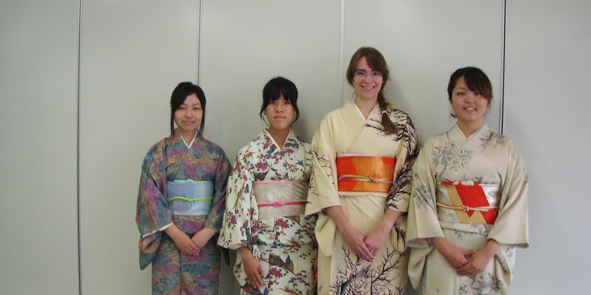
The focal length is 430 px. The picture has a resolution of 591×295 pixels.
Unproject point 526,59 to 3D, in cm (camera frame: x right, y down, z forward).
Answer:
(126, -48, 233)

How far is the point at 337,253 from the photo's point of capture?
7.12 ft

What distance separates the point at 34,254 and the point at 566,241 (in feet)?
11.4

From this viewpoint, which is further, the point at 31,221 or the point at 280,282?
the point at 31,221

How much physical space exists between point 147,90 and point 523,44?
7.74 feet

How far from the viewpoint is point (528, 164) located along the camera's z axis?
2.32m

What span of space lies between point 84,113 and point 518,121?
9.29 ft

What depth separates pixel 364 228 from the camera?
214 centimetres

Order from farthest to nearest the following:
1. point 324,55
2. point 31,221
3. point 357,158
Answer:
point 31,221
point 324,55
point 357,158

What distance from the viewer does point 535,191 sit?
2.31 m

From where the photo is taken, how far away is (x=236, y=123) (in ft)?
9.30

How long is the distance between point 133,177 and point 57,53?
1.08 metres

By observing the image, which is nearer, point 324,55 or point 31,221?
point 324,55

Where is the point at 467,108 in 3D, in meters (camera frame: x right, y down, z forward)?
(0.81, -0.18, 2.03)

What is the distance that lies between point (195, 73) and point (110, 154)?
85 cm

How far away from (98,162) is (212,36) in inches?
48.0

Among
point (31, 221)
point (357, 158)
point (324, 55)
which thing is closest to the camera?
point (357, 158)

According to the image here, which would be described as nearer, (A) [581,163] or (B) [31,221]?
(A) [581,163]

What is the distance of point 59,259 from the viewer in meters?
3.10

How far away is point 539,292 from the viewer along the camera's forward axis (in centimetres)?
229

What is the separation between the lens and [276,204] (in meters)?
2.32

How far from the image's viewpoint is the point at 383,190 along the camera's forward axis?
2139mm

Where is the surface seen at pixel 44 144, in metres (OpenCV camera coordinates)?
(-1.84, -0.02, 3.14)
